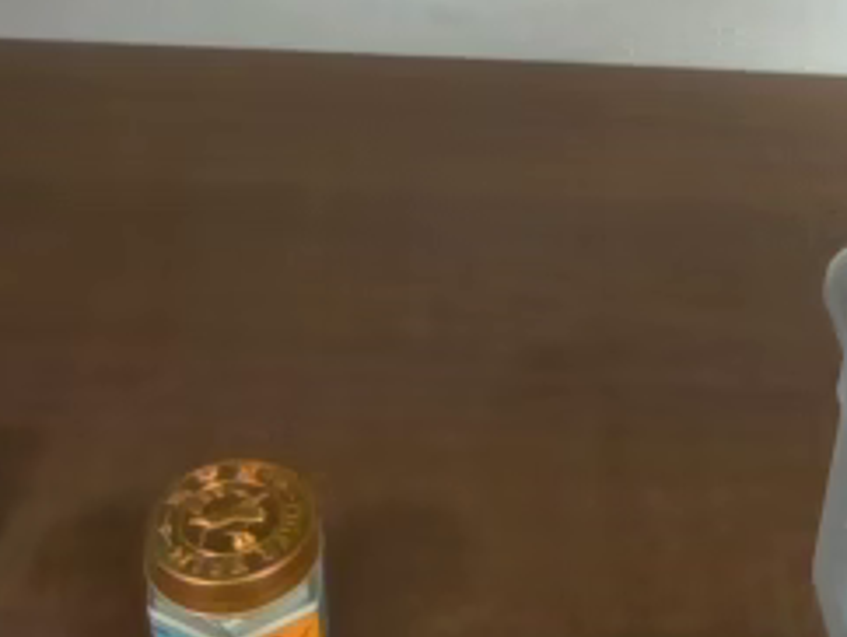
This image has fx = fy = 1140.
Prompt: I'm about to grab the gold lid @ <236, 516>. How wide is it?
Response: Around 3.9 cm

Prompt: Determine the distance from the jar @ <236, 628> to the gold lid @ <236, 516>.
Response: Around 2.5 cm

